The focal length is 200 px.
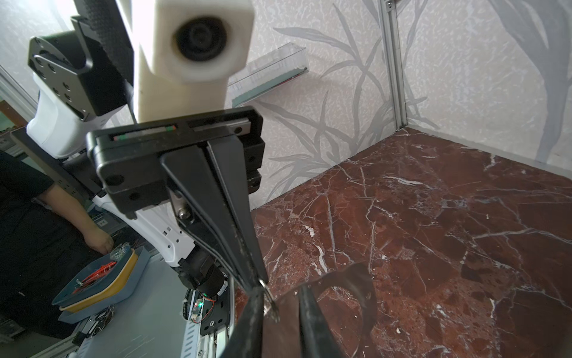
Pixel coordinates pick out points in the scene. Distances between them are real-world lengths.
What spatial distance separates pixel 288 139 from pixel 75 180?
0.571 meters

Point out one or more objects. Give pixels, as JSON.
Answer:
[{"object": "keyring", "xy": [337, 297]}]

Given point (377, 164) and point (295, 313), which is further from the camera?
point (377, 164)

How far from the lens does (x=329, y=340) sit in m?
0.063

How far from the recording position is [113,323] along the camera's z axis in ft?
1.964

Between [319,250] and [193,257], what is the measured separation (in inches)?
11.42

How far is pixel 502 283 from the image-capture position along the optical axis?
306 mm

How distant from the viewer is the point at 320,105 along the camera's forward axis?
711 mm

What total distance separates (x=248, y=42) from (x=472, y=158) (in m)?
0.645

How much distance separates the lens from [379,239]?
44.4 cm

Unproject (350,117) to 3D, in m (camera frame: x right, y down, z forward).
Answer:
(0.270, -0.220, 0.753)

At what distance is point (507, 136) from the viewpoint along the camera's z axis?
48.0 cm

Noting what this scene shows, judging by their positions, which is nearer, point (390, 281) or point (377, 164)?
point (390, 281)

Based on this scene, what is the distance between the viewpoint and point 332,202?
0.595 metres

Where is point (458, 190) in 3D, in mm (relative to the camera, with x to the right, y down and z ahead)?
(404, 21, 450)

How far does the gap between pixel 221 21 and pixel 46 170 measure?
0.396 metres

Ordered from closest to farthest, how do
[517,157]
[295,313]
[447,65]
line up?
[295,313] < [517,157] < [447,65]

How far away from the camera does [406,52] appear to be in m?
0.635
